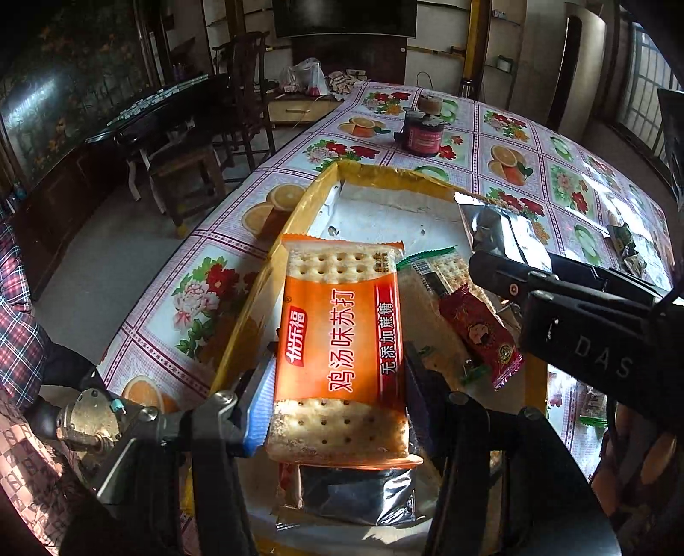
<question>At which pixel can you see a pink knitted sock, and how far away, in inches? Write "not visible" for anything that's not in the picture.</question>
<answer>not visible</answer>
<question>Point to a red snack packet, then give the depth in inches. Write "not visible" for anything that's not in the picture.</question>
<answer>(483, 338), 5.4in</answer>
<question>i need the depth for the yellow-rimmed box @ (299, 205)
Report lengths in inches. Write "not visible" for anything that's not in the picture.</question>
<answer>7.4in, roughly.</answer>
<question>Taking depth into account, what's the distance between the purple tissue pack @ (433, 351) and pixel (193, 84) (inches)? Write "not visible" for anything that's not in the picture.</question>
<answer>not visible</answer>
